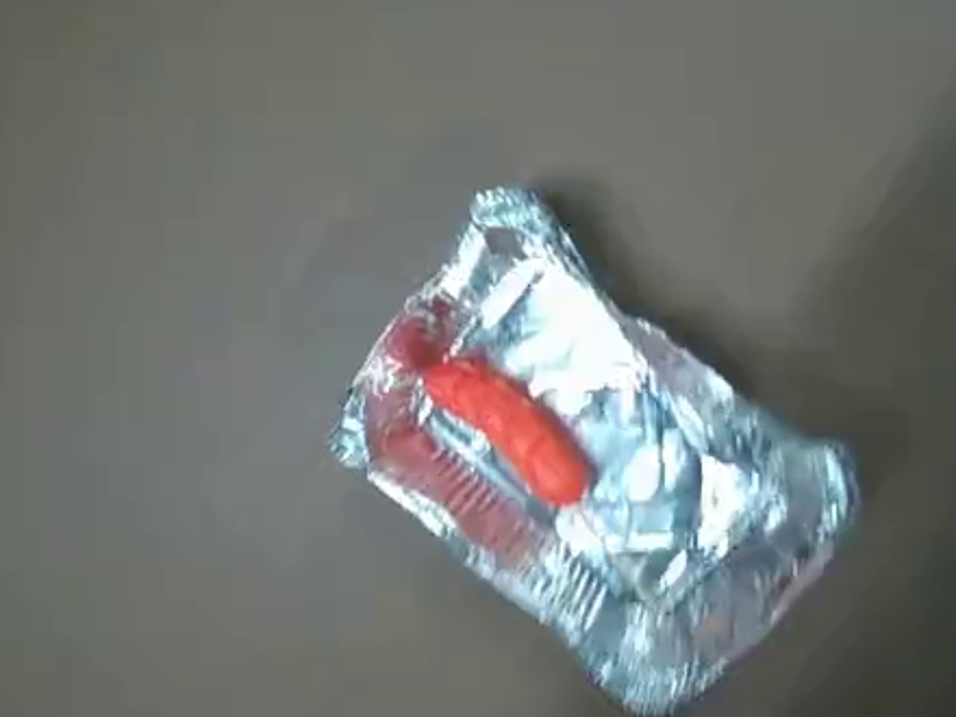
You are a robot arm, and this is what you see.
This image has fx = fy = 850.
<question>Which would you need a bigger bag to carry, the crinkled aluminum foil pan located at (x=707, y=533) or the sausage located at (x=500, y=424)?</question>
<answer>the crinkled aluminum foil pan</answer>
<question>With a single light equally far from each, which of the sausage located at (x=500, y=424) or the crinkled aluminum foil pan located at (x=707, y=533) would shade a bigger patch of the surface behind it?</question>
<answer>the crinkled aluminum foil pan</answer>
